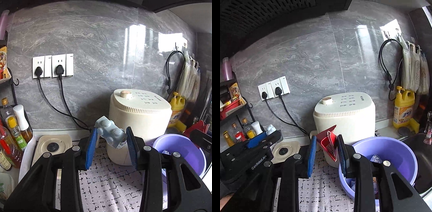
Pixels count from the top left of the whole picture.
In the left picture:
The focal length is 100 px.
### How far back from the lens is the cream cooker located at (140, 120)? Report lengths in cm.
Somewhere near 25.0 cm.

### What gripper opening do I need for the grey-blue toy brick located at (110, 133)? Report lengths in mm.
Looks like 21 mm.

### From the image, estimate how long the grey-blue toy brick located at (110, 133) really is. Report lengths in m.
0.041 m or so.

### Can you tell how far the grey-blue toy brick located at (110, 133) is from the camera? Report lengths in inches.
4.4 in.

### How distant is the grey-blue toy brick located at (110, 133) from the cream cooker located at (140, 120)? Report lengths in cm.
About 15.8 cm.

